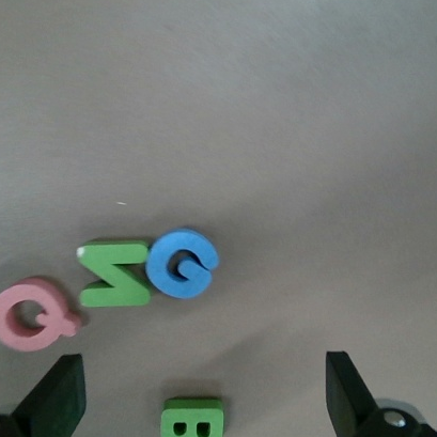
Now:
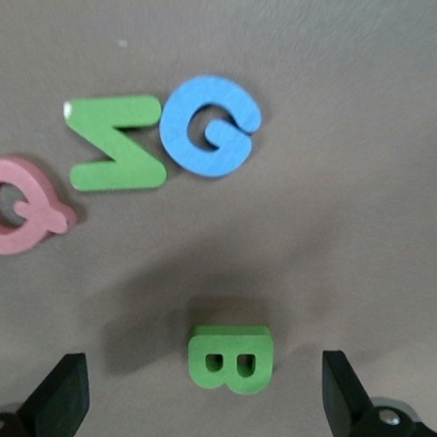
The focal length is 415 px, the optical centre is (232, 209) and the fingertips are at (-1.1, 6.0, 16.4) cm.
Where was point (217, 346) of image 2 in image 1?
[182, 417]
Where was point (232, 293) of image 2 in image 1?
[194, 376]
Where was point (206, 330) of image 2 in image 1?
[174, 405]
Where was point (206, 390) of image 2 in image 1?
out of view
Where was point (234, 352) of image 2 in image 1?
[195, 420]
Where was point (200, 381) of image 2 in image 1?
out of view
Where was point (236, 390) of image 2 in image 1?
out of view
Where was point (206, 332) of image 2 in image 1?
[174, 406]
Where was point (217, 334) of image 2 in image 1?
[182, 408]
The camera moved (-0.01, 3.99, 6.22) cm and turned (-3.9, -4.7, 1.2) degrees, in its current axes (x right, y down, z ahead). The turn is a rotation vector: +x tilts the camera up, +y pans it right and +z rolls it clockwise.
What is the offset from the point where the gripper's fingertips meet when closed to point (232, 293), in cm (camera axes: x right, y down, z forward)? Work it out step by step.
Match in image 1: (194, 376)
Lens distortion: small
Without the rotation = (194, 376) rotated by (3.9, 4.7, -1.2) degrees = (232, 344)
Parallax in y = 344 − 293 = 51 px
Pixels from centre = 344 − 209 = 135 px
Depth = (focal length × move down − pixels from centre × move ahead) / parallax = (415 × 3.99 − 135 × 6.22) / 51 = (1655.85 − 839.7) / 51 = 816.15 / 51 = 16.0 cm
Right of the camera = (x − centre x) × depth / focal length = (232 − 232) × 16.0 / 415 = 0.0 cm
Down from the camera = (y − centre y) × depth / focal length = (293 − 209) × 16.0 / 415 = 3.2 cm
Offset = (right, down, depth) − fingertips = (0.0, 3.2, 16.0) − (-1.1, 6.0, 16.4) = (1.1, -2.8, -0.4) cm
Between the fingers? no
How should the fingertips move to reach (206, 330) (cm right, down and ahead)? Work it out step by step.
Match in image 1: (174, 405)
Lens distortion: small
Without the rotation = (174, 405) rotated by (3.9, 4.7, -1.2) degrees = (213, 371)
Parallax in y = 371 − 330 = 41 px
Pixels from centre = 371 − 209 = 162 px
Depth = (focal length × move down − pixels from centre × move ahead) / parallax = (415 × 3.99 − 162 × 6.22) / 41 = (1655.85 − 1007.64) / 41 = 648.21 / 41 = 15.8 cm
Right of the camera = (x − centre x) × depth / focal length = (206 − 232) × 15.8 / 415 = -1.0 cm
Down from the camera = (y − centre y) × depth / focal length = (330 − 209) × 15.8 / 415 = 4.6 cm
Offset = (right, down, depth) − fingertips = (-1.0, 4.6, 15.8) − (-1.1, 6.0, 16.4) = (0.1, -1.4, -0.6) cm
Between the fingers? maybe
